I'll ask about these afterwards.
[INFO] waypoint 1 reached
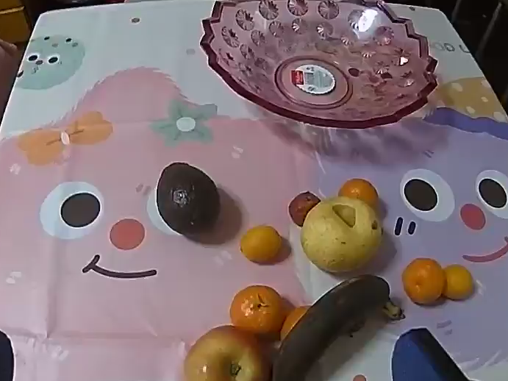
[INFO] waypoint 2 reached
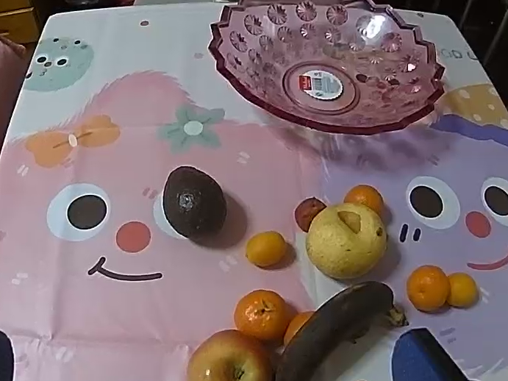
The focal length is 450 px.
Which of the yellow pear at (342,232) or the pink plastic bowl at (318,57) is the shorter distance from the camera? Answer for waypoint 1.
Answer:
yellow pear
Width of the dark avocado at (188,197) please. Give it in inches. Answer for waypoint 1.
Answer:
2.4
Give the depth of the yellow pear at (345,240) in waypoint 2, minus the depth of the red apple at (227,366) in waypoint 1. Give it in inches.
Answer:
1.9
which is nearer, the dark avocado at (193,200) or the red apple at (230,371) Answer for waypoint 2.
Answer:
red apple
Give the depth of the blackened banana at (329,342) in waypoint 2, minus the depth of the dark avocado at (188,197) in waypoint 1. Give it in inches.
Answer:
-3.1
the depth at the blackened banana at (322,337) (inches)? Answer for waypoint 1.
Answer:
12.4
